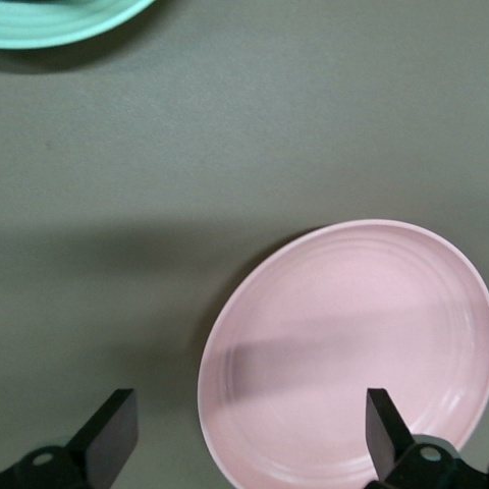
the pink plate at [363, 305] offset left or right of the gripper (centimetres):
right by 7
planar TCP move to the blue plate at [3, 24] (centimetres):
left by 11 and up by 16
the pink plate at [363, 305] camera depth (centimetres):
26
sensor-to-blue plate at [3, 24] distance (centimetres):
18
